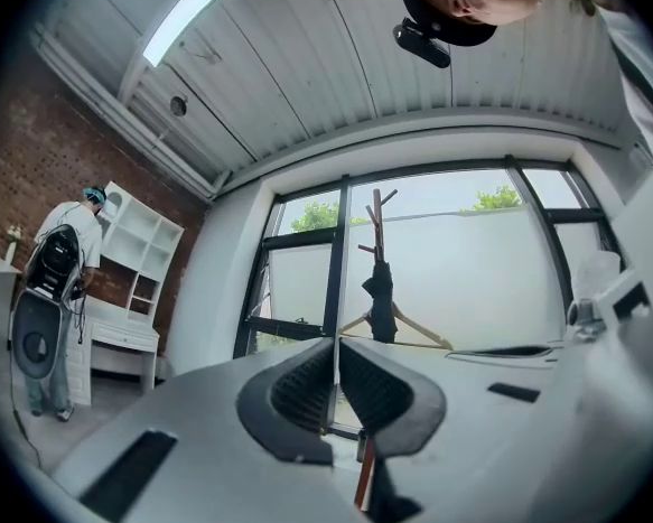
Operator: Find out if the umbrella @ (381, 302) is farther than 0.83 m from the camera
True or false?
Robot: false
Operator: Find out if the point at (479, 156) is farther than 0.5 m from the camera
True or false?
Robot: true
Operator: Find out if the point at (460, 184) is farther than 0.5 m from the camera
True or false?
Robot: true
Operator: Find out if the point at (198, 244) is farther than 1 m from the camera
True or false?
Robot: true
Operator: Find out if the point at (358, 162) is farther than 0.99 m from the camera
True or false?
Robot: true
